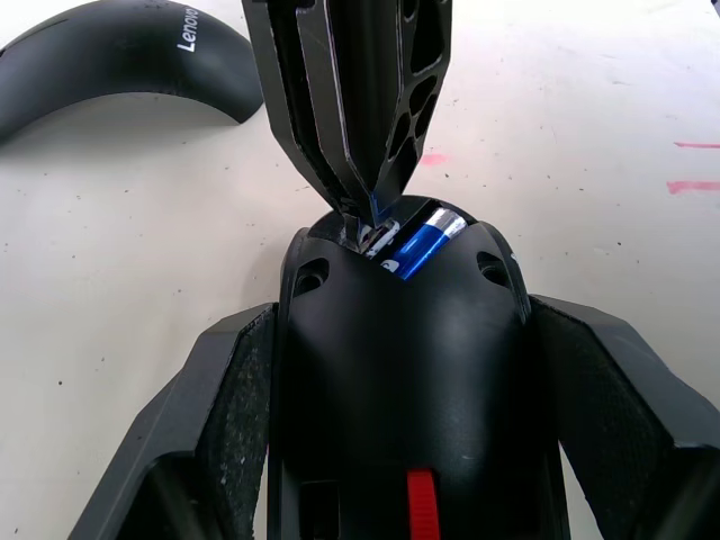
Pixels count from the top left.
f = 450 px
**Question:** Where along the depth axis is the spot at (468, 502), counting from the camera?
**Answer:** 73 mm

**Question:** Distance of the spot at (222, 84) from the lens?
**Answer:** 157 mm

**Question:** Can you measure the spot at (621, 185) to the spot at (389, 300)?
**Answer:** 97 mm

